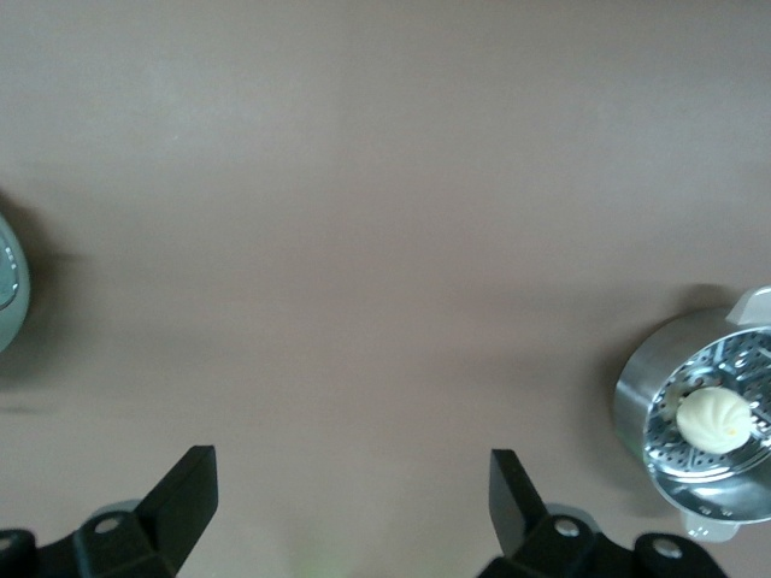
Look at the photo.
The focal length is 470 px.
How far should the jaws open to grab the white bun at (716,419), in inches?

I'd put it at 3.1 in.

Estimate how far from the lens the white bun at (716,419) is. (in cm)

52.7 cm from the camera.

